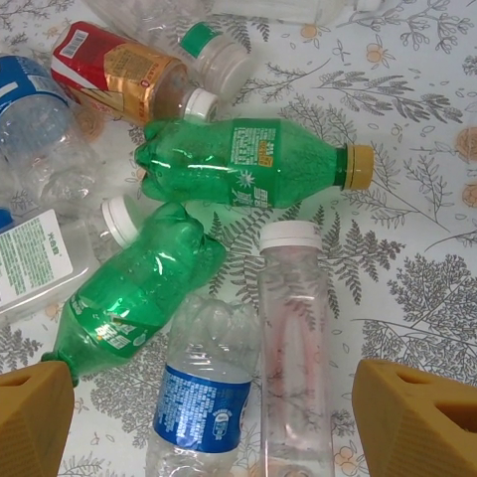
Suppose the image is mirrored across its vertical midline. Is the gold cap @ (x=361, y=154) then left or right of centre?
A. left
B. right
-> A
To put the gold cap @ (x=361, y=154) at the image centre by turning the camera, should the camera turn left or right?
A. left
B. right
-> B
Reading the photo row by row from the top, which of the gold cap @ (x=361, y=154) or the white cap @ (x=285, y=233) would you reach first?
A. the gold cap
B. the white cap
-> A
